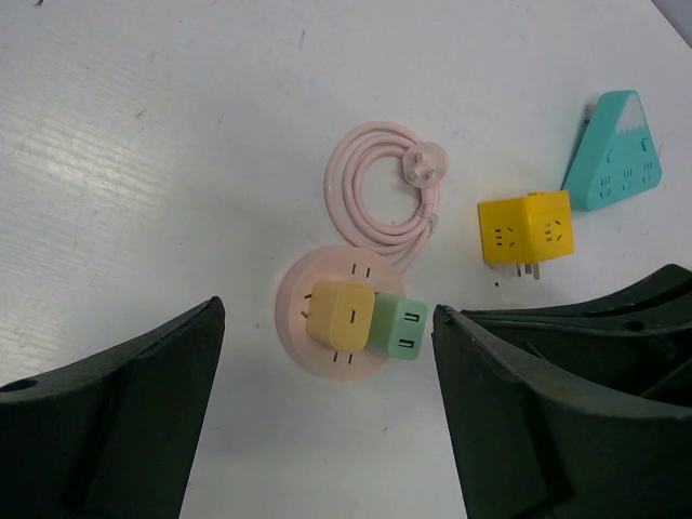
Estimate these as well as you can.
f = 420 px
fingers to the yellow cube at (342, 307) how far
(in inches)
About 4.6in.
